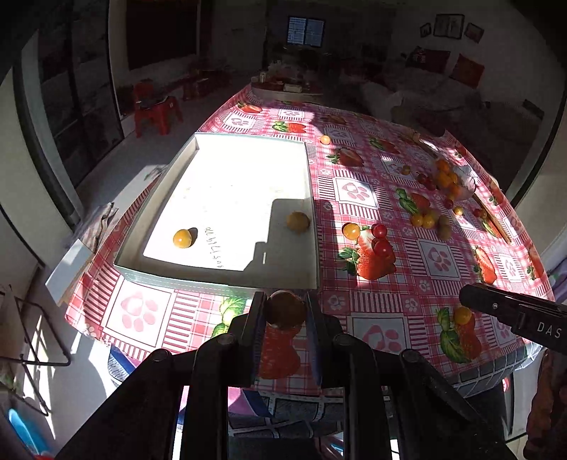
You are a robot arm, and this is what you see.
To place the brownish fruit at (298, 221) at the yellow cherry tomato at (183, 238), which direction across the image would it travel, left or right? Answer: left
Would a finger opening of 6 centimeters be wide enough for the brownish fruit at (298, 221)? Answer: Yes
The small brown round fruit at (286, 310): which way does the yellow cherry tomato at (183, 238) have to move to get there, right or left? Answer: right
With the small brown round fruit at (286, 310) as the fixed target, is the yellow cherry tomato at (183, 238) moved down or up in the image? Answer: down
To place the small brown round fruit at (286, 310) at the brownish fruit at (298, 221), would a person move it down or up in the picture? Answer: up
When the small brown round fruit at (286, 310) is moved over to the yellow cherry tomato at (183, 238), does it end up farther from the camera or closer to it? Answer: farther
